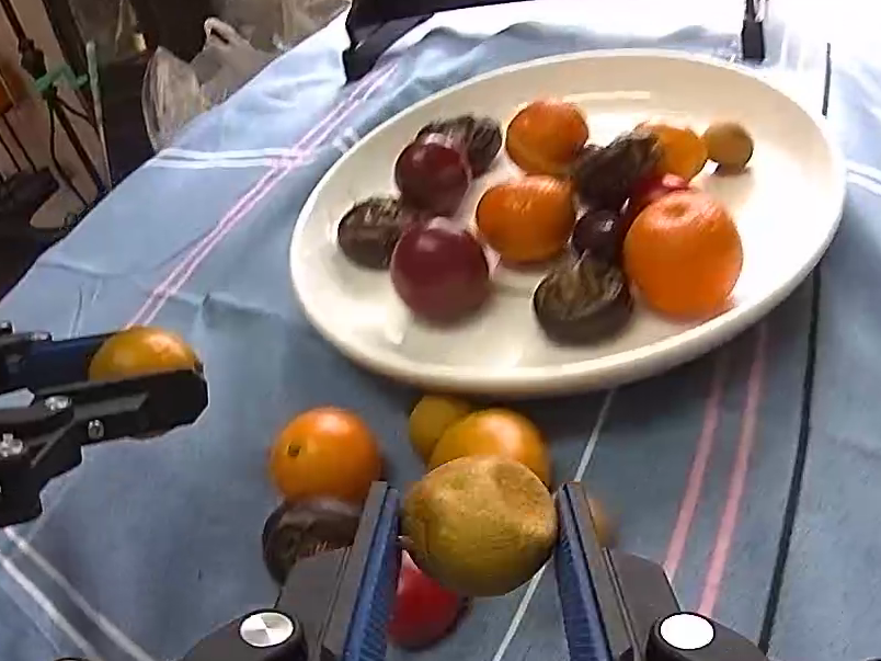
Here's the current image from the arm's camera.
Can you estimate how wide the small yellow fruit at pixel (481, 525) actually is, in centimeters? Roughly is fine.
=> 3 cm
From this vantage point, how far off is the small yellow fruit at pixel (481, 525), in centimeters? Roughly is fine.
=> 11 cm
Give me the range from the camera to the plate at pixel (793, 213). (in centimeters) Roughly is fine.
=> 26 cm
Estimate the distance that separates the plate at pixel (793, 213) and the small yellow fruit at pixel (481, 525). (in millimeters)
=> 215 mm
